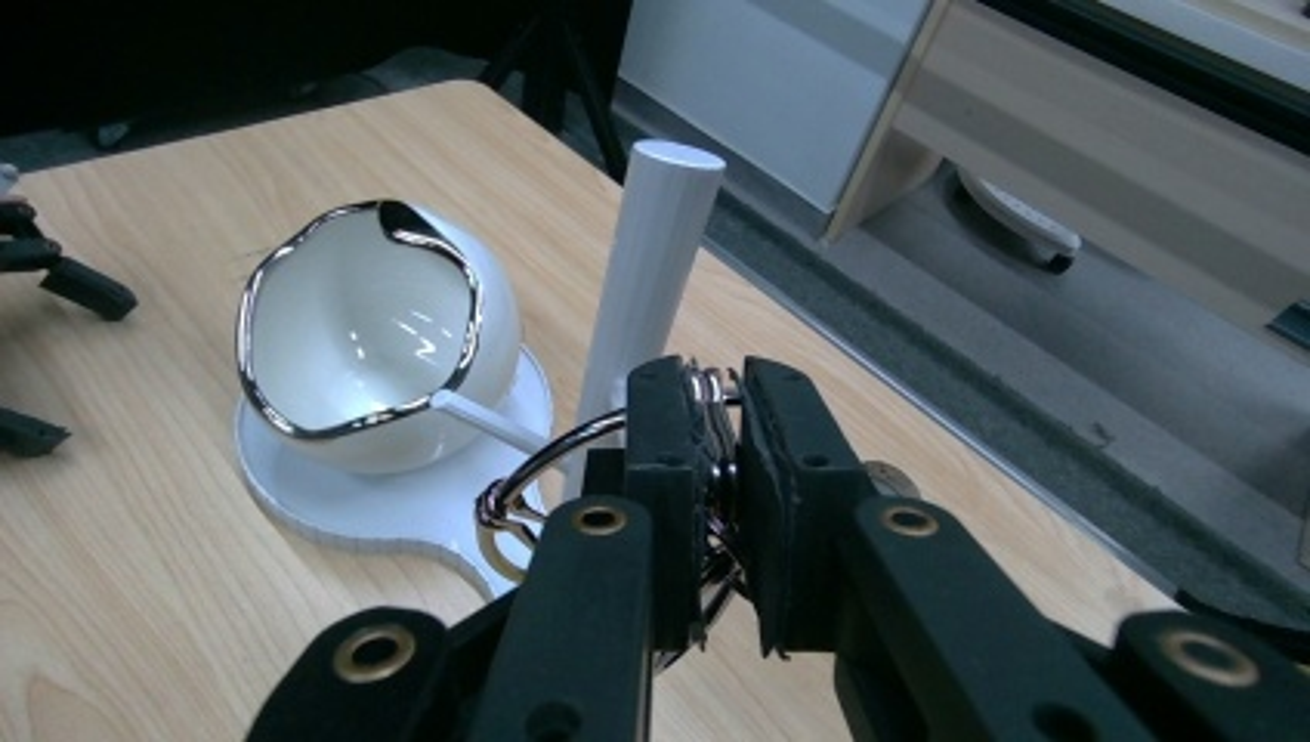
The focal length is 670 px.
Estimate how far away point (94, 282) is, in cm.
37.3
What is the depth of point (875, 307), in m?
1.559
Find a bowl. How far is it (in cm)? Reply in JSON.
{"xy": [378, 307], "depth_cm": 37.0}
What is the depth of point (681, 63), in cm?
168.0
